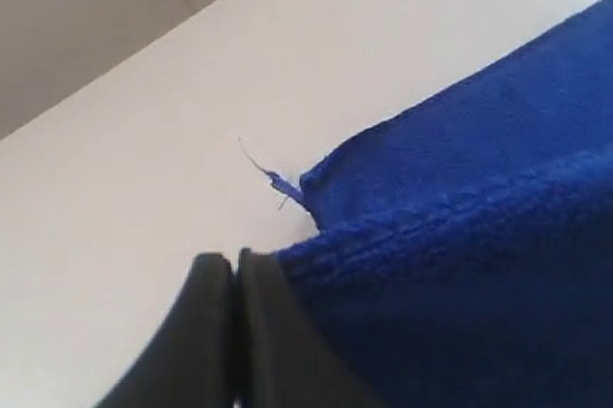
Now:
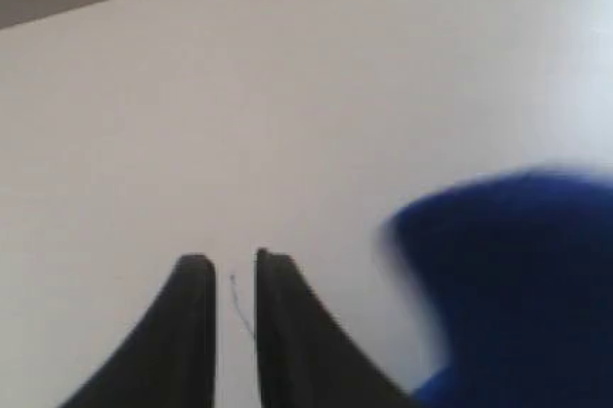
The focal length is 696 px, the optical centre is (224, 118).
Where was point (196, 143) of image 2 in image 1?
[183, 88]
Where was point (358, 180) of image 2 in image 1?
[257, 79]
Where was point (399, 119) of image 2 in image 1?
[276, 45]
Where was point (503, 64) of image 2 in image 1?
[327, 0]
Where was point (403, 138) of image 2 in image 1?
[278, 53]
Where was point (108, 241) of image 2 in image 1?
[149, 141]
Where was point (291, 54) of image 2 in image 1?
[225, 31]
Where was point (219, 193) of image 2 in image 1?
[195, 105]
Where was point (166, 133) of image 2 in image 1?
[169, 88]
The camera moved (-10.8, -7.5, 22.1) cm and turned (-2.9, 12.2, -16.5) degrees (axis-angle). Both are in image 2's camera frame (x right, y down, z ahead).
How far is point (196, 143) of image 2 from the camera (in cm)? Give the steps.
In image 1: (183, 88)
Lens distortion: small
With the camera's turn undone = (183, 88) rotated by (2.9, -12.2, 16.5) degrees = (48, 19)
Shift in x = 48 - 196 = -148 px
Pixels from centre = 48 - 224 = -176 px
Depth = (focal length · move right - pixels from centre · move ahead) / shift = (696 · (-10.8) - (-176) · 22.1) / (-148) = (-7516.8 - (-3889.6)) / (-148) = -3627.2 / (-148) = 24.5 cm
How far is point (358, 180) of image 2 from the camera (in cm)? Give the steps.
In image 1: (257, 79)
Lens distortion: small
With the camera's turn undone = (257, 79) rotated by (2.9, -12.2, 16.5) degrees = (125, 33)
Shift in x = 125 - 358 = -233 px
Pixels from centre = 125 - 224 = -99 px
Depth = (focal length · move right - pixels from centre · move ahead) / shift = (696 · (-10.8) - (-99) · 22.1) / (-233) = (-7516.8 - (-2187.9)) / (-233) = -5328.9 / (-233) = 22.9 cm
